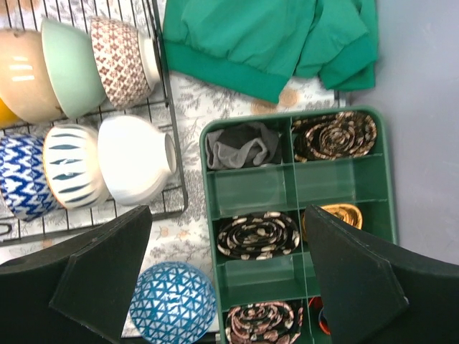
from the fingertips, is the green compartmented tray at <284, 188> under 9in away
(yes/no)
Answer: no
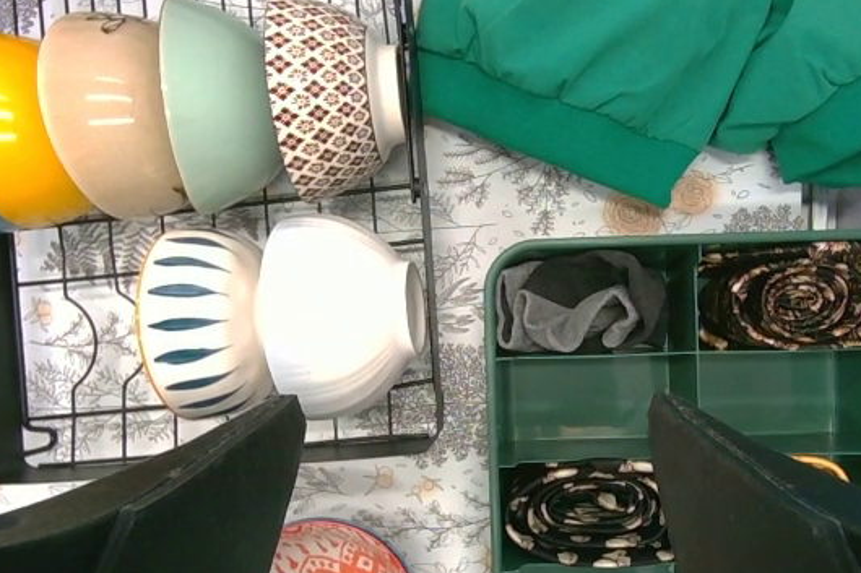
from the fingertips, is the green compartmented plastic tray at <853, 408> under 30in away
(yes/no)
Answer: yes
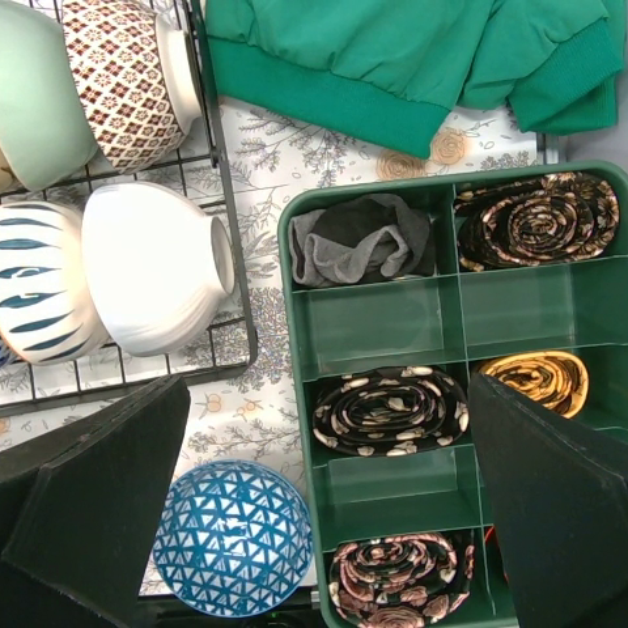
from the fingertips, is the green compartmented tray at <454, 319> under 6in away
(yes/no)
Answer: no
